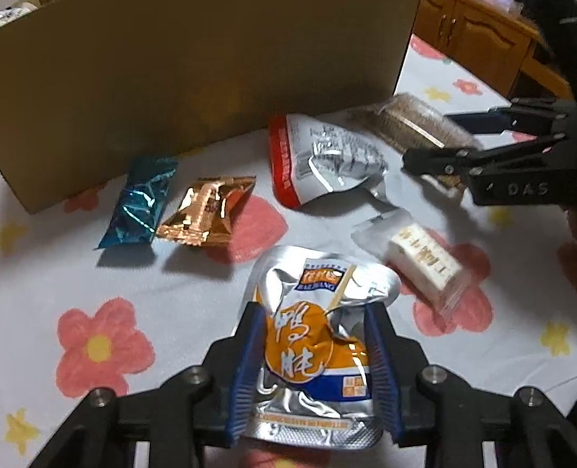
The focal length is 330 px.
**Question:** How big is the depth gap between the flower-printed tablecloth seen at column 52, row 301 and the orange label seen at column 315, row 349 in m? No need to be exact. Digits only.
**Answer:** 0.03

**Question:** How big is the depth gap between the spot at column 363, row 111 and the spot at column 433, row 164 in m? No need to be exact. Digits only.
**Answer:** 0.06

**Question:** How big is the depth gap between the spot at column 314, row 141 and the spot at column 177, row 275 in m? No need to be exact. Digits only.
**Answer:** 0.03

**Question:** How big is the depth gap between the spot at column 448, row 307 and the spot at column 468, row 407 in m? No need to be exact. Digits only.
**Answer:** 0.09

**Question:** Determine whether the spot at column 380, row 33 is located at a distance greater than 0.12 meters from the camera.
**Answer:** yes

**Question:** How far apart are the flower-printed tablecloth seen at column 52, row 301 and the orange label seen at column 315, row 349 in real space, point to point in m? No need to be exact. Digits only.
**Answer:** 0.15

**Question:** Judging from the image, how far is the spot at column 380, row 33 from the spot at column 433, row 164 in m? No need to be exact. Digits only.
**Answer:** 0.11

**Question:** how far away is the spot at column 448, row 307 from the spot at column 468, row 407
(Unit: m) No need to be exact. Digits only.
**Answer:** 0.10

